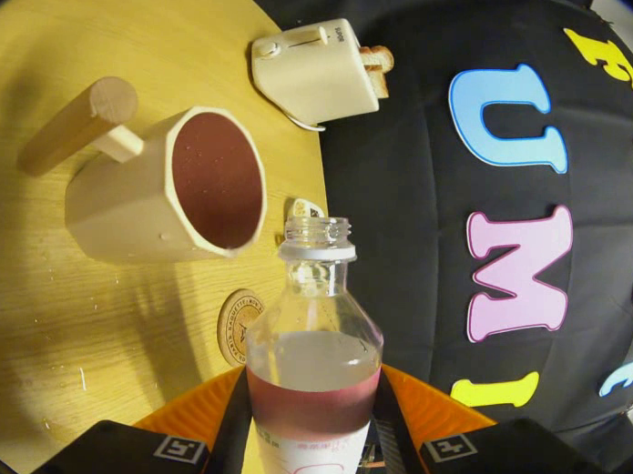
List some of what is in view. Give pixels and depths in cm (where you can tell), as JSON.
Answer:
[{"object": "thick wooden handle", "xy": [78, 126]}, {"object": "bottle", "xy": [314, 364], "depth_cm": 9.7}, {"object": "cream toaster", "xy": [314, 73], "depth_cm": 35.4}, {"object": "wooden table", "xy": [1, 291]}]

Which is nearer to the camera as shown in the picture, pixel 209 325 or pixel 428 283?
pixel 209 325

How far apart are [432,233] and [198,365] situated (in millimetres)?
573

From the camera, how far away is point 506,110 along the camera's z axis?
1.818 feet

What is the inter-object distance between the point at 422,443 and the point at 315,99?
1.611ft

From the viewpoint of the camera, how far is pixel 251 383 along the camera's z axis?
109mm

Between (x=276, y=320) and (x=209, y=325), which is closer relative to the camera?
(x=276, y=320)

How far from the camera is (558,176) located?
531 mm

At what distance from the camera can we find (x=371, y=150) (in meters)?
0.654

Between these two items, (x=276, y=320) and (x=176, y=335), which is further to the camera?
(x=176, y=335)

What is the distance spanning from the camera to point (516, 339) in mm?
588

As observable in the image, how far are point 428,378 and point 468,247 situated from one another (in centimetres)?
40.0

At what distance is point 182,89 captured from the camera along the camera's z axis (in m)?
0.238

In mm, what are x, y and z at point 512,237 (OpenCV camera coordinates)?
(448, -2, 580)

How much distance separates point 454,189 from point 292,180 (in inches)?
14.57

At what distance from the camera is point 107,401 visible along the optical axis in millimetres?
111

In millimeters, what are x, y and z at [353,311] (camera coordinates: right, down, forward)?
(14, 33, 112)

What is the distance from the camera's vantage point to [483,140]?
581mm
